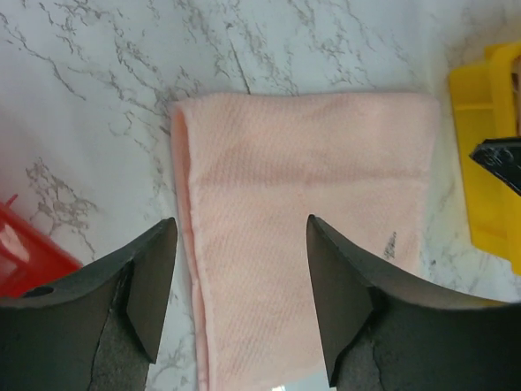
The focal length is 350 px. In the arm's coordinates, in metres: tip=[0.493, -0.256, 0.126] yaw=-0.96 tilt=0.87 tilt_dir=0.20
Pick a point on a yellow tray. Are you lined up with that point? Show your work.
Yellow tray: at (484, 101)
Where the gripper would land if lowered vertically: (175, 191)
Offset right in the image ≈ 0.293 m
Offset up in the image ≈ 0.075 m
Image right, in the arm's axes = (cos(yaw), sin(yaw)) = (cos(-0.96), sin(-0.96)) = (0.574, -0.819)
Image up, in the arm's axes = (-sin(yaw), cos(yaw)) = (0.819, 0.574)
Move = offset right × image right + offset up × image up = 0.293 × (0.574, -0.819) + 0.075 × (0.819, 0.574) = (0.230, -0.197) m
New position = tip + move = (0.493, -0.256) + (0.230, -0.197) = (0.723, -0.453) m
Distance to move = √(0.230² + (-0.197)²) = 0.303 m
Lined up (within 0.02 m)? 0.303 ≥ 0.02, so no
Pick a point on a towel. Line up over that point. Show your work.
Towel: at (262, 163)
Where the gripper would land if lowered vertically: (175, 191)
Offset right in the image ≈ 0.071 m
Offset up in the image ≈ 0.018 m
Image right, in the arm's axes = (cos(yaw), sin(yaw)) = (cos(-0.96), sin(-0.96)) = (0.574, -0.819)
Image up, in the arm's axes = (-sin(yaw), cos(yaw)) = (0.819, 0.574)
Move = offset right × image right + offset up × image up = 0.071 × (0.574, -0.819) + 0.018 × (0.819, 0.574) = (0.055, -0.048) m
New position = tip + move = (0.493, -0.256) + (0.055, -0.048) = (0.548, -0.304) m
Distance to move = √(0.055² + (-0.048)²) = 0.073 m
Lined up to begin with (within 0.02 m)? 0.073 ≥ 0.02, so no
